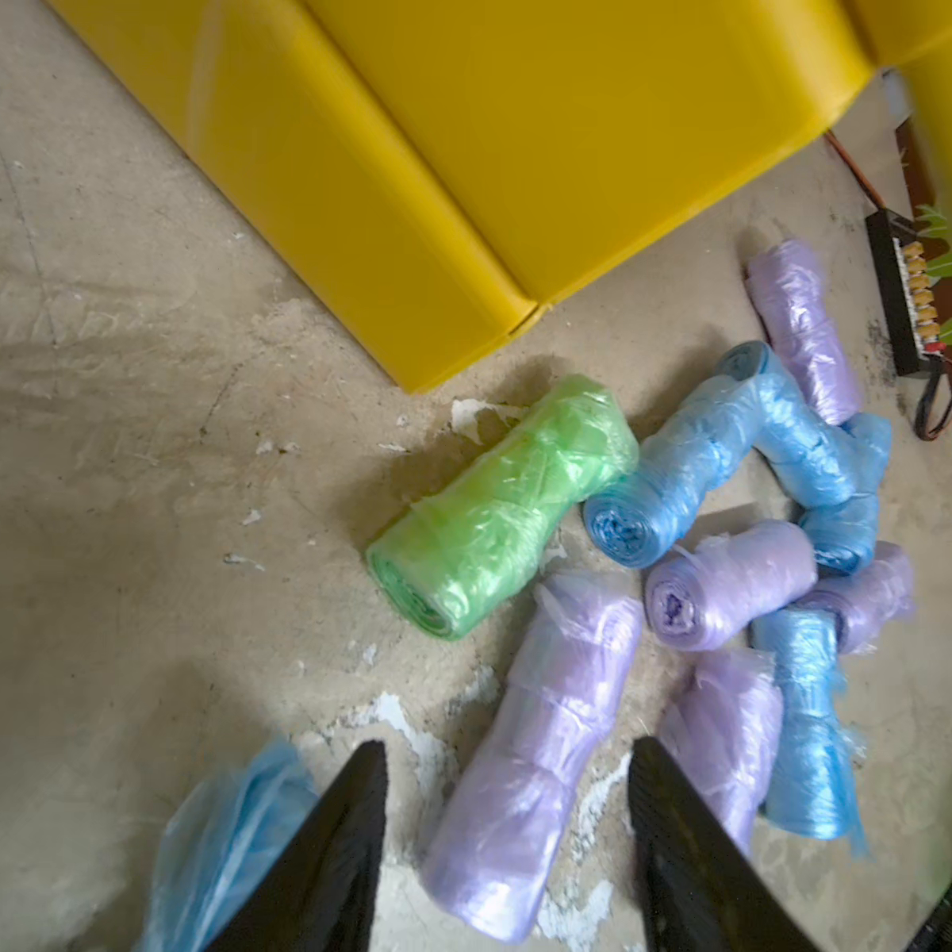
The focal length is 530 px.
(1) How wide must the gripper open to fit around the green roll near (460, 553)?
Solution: 3.5 cm
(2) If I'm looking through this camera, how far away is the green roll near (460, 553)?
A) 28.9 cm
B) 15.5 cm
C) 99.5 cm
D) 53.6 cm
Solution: B
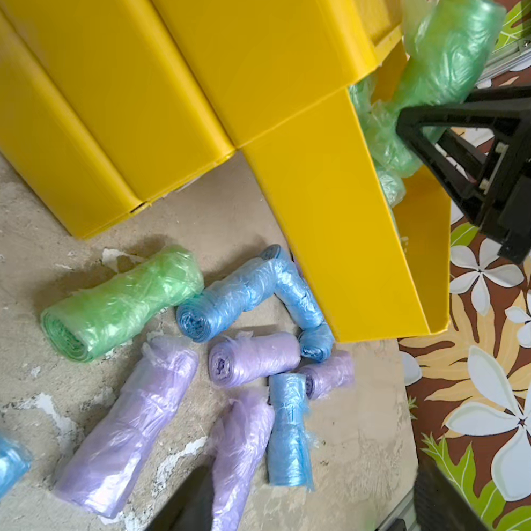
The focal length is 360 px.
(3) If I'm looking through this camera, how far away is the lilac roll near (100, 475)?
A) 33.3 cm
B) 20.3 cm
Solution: B
